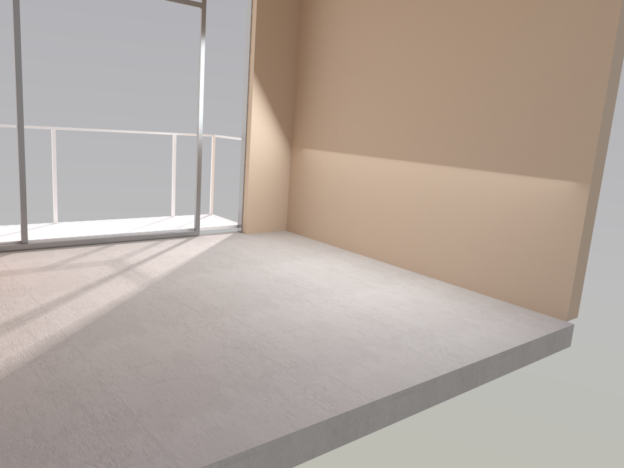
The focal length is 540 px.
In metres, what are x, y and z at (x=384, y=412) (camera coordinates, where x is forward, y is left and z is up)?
(2.71, -0.36, -0.90)

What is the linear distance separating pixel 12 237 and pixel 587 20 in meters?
5.08

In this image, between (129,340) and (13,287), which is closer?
(129,340)

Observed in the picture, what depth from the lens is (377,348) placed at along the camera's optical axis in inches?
129

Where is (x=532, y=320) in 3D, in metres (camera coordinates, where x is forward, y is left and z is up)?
(3.99, -1.63, -0.64)

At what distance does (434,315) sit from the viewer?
155 inches

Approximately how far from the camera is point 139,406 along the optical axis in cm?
244

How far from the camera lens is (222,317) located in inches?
142

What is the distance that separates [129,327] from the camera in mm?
3320

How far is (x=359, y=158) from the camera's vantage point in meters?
5.55

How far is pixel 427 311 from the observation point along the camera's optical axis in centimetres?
402

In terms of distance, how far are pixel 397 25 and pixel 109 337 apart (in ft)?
12.3

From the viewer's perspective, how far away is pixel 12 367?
2.71m

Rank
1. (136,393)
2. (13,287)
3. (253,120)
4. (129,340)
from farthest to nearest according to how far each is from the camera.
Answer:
(253,120) > (13,287) > (129,340) > (136,393)

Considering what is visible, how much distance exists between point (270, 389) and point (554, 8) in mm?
3330

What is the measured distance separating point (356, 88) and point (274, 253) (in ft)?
6.16

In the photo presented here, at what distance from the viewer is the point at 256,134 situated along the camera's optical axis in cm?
608

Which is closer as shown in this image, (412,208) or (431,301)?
(431,301)

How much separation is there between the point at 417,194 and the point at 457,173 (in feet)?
1.55

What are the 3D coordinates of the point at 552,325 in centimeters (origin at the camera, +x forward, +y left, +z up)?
(391, -174, -66)

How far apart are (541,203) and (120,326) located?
10.2 feet

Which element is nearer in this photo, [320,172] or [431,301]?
[431,301]

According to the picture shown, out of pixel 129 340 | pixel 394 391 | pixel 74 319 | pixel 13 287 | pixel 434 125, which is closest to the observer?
pixel 394 391
